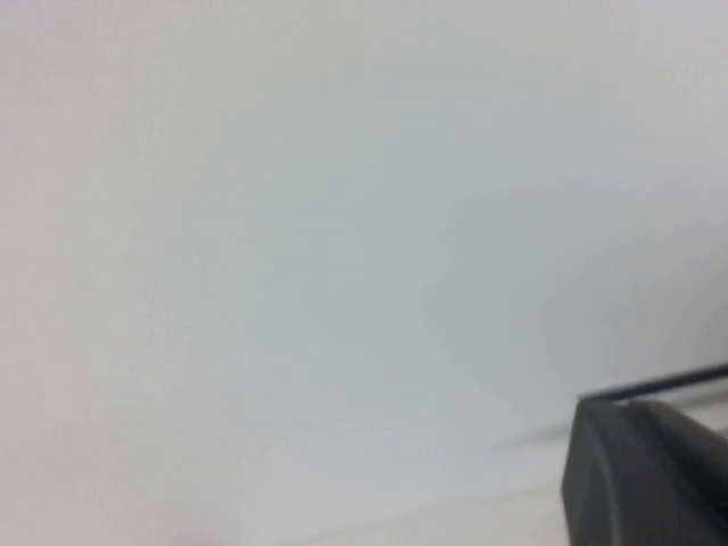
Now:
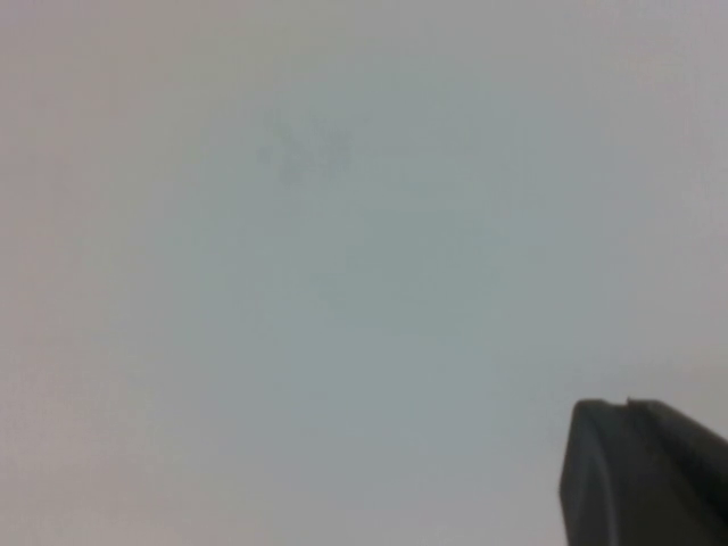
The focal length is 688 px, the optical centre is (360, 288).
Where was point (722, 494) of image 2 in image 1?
on the gripper
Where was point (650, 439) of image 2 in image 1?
on the gripper
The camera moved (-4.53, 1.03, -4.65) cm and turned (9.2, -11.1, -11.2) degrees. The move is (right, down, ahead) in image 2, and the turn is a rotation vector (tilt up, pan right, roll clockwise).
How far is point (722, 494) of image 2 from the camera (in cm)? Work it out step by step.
Match in image 1: it moves with the camera, so can't triangulate
Depth ~ 8.6 cm
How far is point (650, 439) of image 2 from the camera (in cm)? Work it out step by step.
Match in image 1: it moves with the camera, so can't triangulate
Depth ~ 9.6 cm
